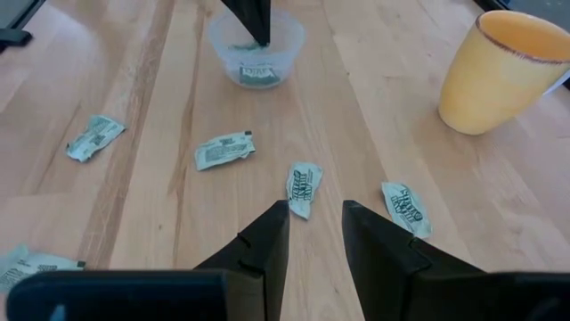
Is it false or true that the small packet located at column 305, row 173 lies on the side of the green-white paper packet located at column 404, row 205 opposite the left? Answer: false
If a pointer moved straight across the picture from left to right, would it pass the orange cup before the small packet located at column 305, row 173? Answer: no
Would a block dropped immediately to the image-left of the green-white paper packet located at column 404, row 205 crowd the space between the green-white paper packet located at column 404, row 205 and the orange cup? Answer: no
Going from the top of the image toward the bottom, which do you get to later: the pale green packet located at column 105, row 128 or the orange cup? Answer: the pale green packet
